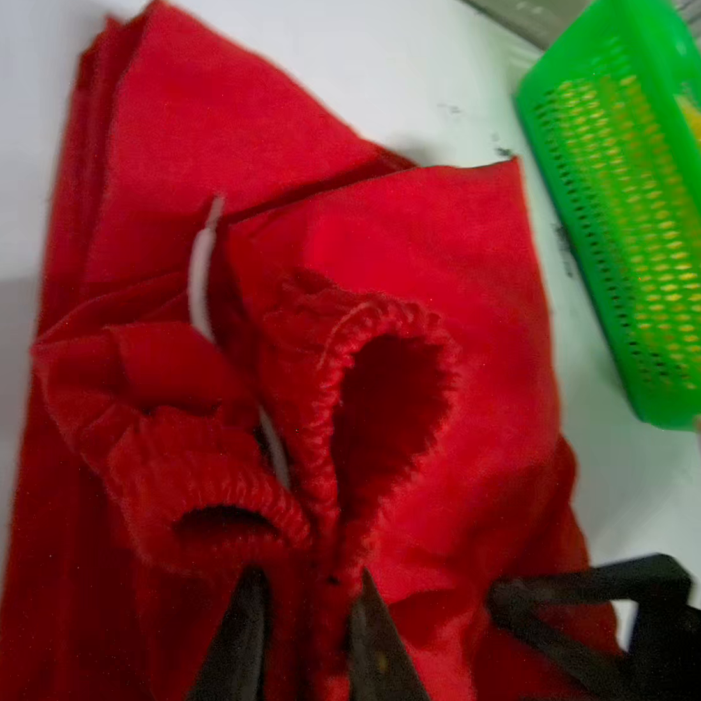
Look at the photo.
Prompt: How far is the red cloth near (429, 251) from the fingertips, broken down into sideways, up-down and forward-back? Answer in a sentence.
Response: It's 57 mm right, 32 mm up and 117 mm forward.

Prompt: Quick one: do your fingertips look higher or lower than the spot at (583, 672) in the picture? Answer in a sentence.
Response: In the picture, the fingertips appear higher than the spot at (583, 672).

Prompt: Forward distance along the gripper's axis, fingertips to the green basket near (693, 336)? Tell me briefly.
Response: Roughly 205 mm.

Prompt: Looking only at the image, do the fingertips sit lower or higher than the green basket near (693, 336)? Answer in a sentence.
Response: The fingertips are lower in the image.

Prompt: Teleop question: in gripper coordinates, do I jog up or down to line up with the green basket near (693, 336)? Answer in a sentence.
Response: In the gripper's own frame, pointing straight at the green basket near (693, 336) requires the gripper to move down.

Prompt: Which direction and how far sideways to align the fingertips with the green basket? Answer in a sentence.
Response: I'd say 282 mm right.

